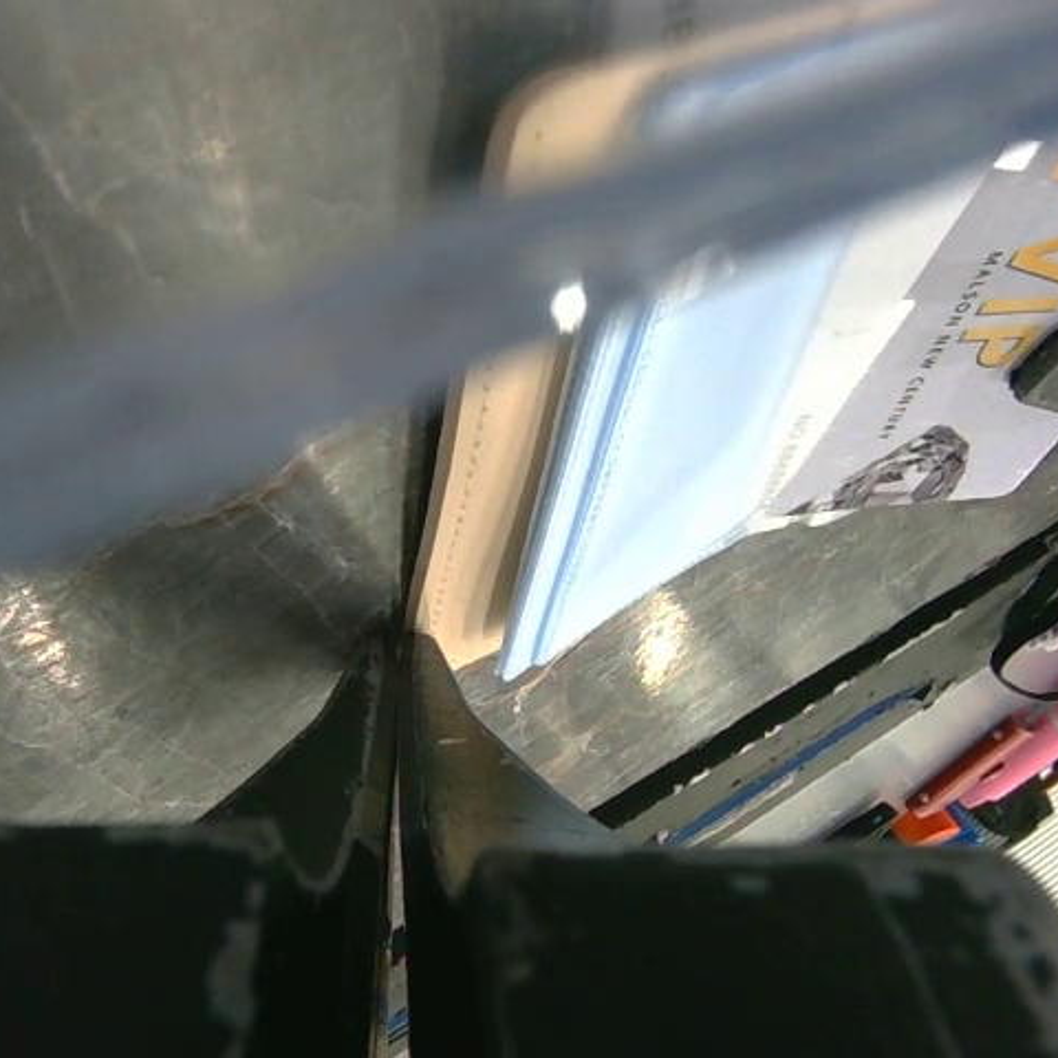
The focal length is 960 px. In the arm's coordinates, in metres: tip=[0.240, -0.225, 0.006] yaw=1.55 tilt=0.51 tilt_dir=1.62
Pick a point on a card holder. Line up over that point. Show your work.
Card holder: pixel (477, 508)
Where the gripper would land: (391, 642)
Error right in the image ≈ 0.009 m
Error up in the image ≈ 0.034 m
Image right, in the arm's axes = (cos(yaw), sin(yaw)) = (cos(1.55), sin(1.55)) = (0.021, 1.000)
Image up, in the arm's axes = (-sin(yaw), cos(yaw)) = (-1.000, 0.021)
Move = error right × image right + error up × image up = 0.009 × (0.021, 1.000) + 0.034 × (-1.000, 0.021) = (-0.034, 0.010) m
Goal = tip + move = (0.240, -0.225) + (-0.034, 0.010) = (0.206, -0.215) m
Distance to move = √((-0.034)² + 0.010²) = 0.035 m
Lined up to begin with (within 0.02 m)? 0.035 ≥ 0.02, so no
